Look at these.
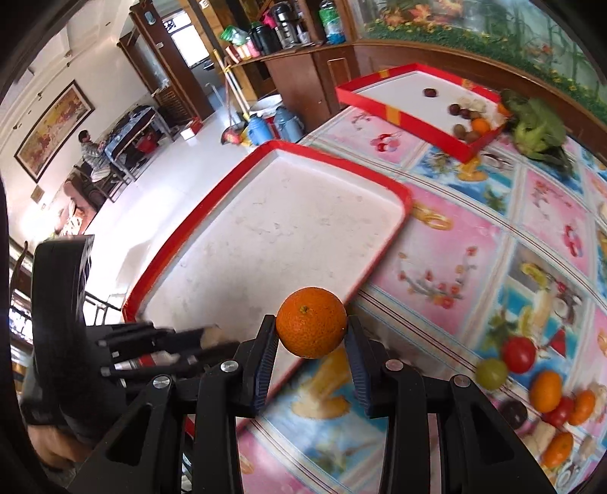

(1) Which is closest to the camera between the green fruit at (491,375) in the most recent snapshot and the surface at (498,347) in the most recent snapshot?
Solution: It looks like the green fruit at (491,375) in the most recent snapshot is nearer.
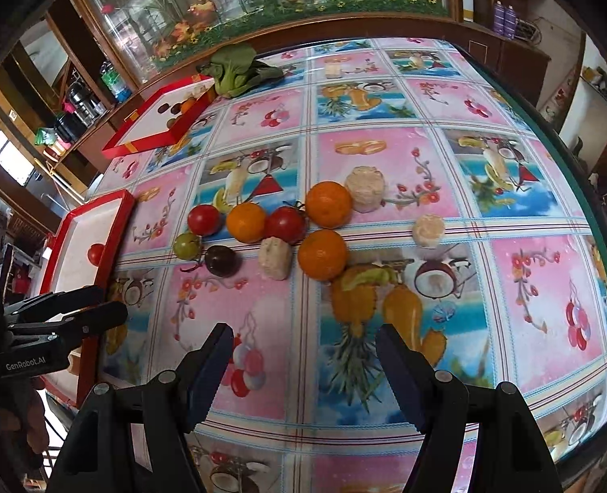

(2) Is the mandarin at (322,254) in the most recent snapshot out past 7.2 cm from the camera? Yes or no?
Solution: Yes.
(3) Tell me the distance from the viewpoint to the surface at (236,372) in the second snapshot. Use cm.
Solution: That's 15.9 cm.
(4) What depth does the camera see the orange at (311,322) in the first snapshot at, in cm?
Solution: Looks like 10.2 cm.
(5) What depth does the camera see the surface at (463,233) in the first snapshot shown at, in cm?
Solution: 19.2 cm.
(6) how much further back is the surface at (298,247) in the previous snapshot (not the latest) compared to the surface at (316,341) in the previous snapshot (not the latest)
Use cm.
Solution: by 12.5 cm
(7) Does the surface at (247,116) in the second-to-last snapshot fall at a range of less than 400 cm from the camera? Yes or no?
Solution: Yes.
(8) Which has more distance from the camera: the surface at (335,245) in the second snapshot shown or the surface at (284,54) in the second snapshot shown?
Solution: That would be the surface at (284,54) in the second snapshot shown.
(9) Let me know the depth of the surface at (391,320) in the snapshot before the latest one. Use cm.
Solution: The camera is 17.8 cm from the surface at (391,320) in the snapshot before the latest one.
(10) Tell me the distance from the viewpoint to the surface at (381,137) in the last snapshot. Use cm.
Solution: Somewhere near 24.0 cm.
